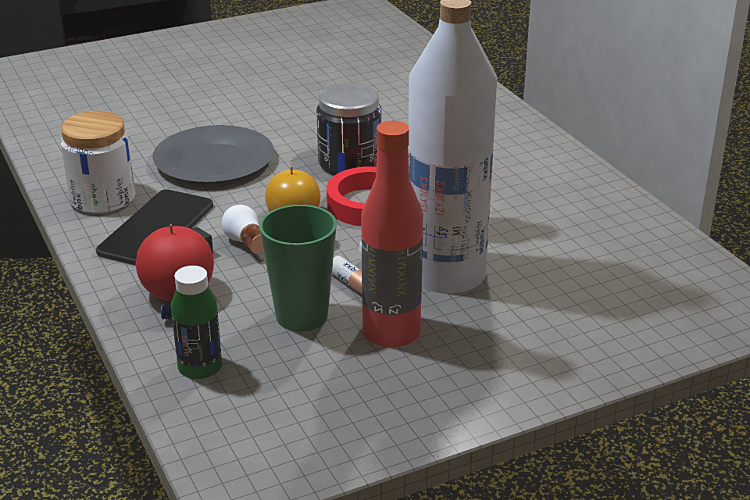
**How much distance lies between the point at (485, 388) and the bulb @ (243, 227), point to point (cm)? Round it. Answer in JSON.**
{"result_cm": 35}

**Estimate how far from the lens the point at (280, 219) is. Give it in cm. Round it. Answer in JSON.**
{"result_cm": 123}

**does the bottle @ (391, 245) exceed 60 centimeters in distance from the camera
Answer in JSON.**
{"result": true}

